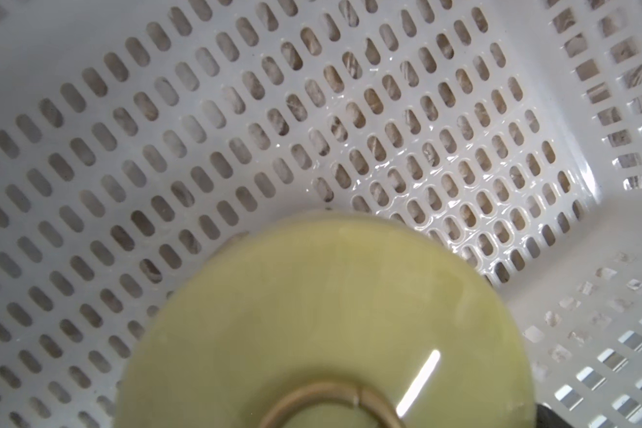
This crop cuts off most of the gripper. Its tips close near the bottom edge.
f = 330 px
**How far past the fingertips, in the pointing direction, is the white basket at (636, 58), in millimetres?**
approx. 74 millimetres

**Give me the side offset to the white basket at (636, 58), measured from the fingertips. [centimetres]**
10.1 centimetres to the right

